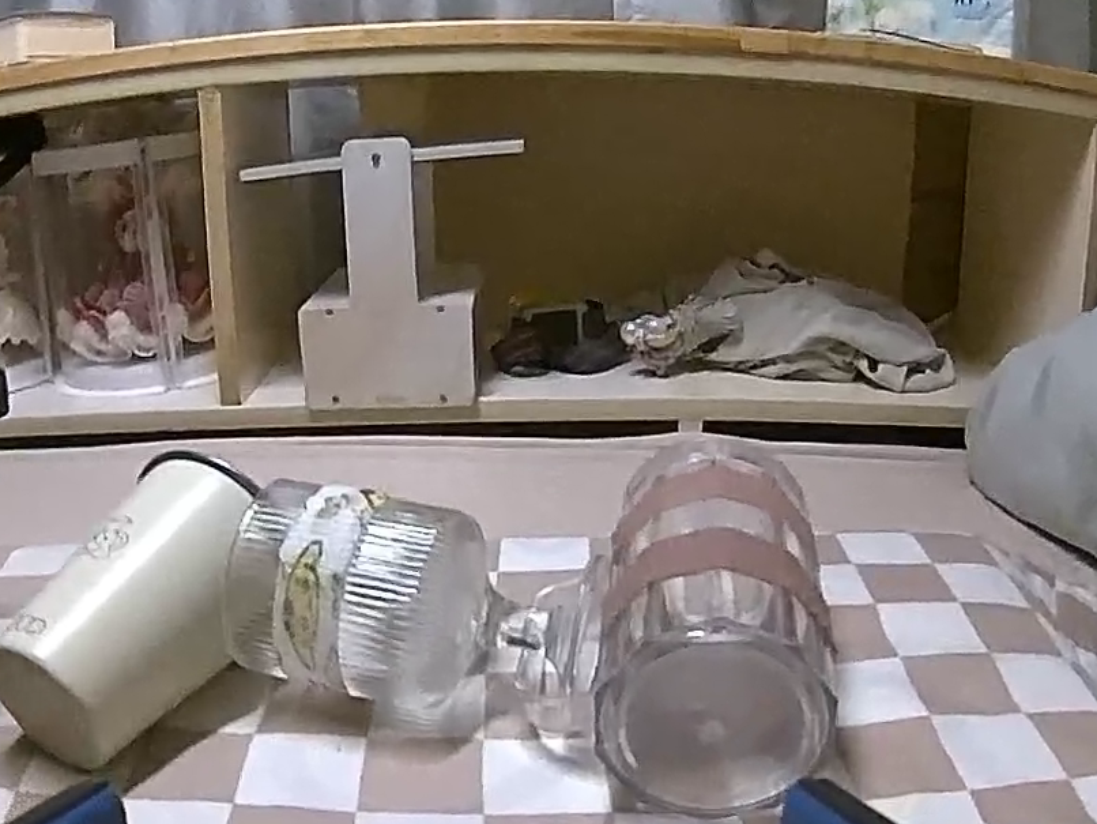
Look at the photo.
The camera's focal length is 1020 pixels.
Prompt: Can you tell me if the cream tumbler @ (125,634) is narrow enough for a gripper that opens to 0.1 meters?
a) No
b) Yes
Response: b

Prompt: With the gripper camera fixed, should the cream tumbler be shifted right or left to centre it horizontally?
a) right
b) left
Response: a

